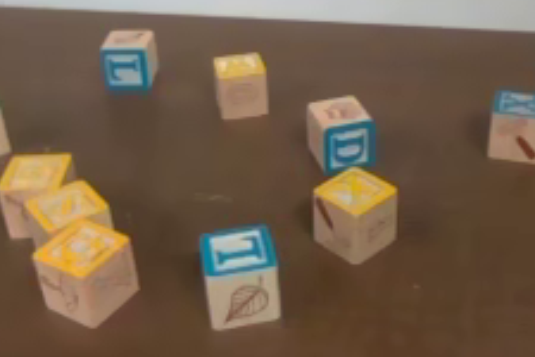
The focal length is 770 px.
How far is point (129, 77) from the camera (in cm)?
52.2
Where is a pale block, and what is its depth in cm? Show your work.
Position in the image: (353, 196)
Edges: (356, 170), (356, 262)
Size in the image = 262 - 170 = 92 px
Actual size: about 4.4 cm
Depth = focal length * actual size / size in the image = 770 * 4.4 / 92 = 36.8 cm
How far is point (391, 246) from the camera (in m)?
0.383
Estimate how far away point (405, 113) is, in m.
0.501
